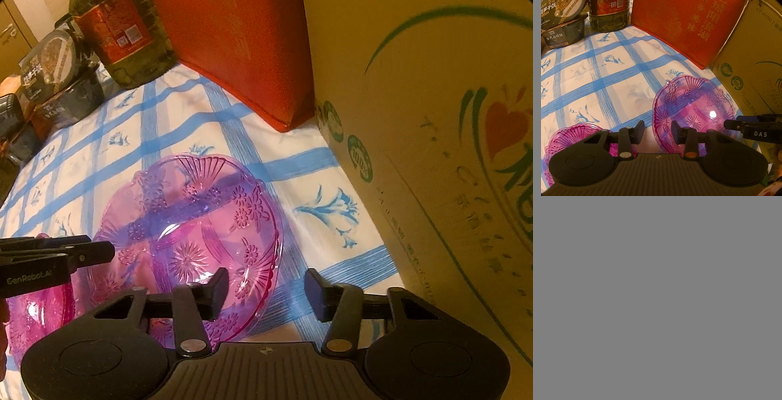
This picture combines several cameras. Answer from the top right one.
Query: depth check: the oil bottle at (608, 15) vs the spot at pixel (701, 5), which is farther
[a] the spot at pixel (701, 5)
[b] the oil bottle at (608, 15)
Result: [b]
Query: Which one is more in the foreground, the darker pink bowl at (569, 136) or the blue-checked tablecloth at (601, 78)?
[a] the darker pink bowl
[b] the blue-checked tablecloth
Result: [a]
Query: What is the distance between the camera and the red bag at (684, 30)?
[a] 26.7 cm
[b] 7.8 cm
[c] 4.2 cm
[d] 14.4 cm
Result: [a]
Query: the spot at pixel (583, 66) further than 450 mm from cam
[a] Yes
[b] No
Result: [b]
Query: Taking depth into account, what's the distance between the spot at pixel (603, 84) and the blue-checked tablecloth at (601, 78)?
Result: 1.8 cm
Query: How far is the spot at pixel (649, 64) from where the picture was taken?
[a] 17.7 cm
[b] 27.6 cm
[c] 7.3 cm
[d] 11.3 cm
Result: [b]
